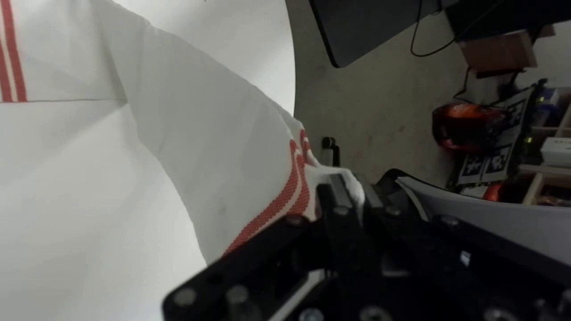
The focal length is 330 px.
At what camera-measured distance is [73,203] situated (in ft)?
1.455

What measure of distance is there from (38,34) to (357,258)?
0.480m

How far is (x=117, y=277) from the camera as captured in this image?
0.484 m

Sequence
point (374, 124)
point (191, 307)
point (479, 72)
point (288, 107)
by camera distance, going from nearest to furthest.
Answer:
point (191, 307) < point (288, 107) < point (374, 124) < point (479, 72)

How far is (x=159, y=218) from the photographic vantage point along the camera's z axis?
1.661ft

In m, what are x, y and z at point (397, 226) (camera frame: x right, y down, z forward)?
(0.040, 0.024, 0.120)

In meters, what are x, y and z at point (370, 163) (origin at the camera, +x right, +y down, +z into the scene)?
(0.520, 0.009, 2.043)

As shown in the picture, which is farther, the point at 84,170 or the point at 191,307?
the point at 84,170

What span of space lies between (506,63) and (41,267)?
2873 mm

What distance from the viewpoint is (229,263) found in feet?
0.321

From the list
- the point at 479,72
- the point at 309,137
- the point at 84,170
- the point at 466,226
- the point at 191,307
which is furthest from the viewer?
the point at 479,72

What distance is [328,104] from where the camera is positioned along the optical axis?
179.8 cm

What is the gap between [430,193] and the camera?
44.17 inches

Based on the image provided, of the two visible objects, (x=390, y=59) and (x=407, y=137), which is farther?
(x=407, y=137)

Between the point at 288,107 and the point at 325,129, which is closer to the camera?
the point at 288,107

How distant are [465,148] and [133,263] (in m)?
2.359

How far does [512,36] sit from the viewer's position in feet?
7.172

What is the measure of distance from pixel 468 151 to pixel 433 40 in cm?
85.5

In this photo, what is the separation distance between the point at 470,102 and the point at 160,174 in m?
2.765

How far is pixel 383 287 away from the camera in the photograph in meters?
0.083

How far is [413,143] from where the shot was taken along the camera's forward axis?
7.408 ft

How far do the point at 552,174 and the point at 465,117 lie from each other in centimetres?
100.7

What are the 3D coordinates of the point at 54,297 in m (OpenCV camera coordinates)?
(-0.316, 0.184, 0.444)
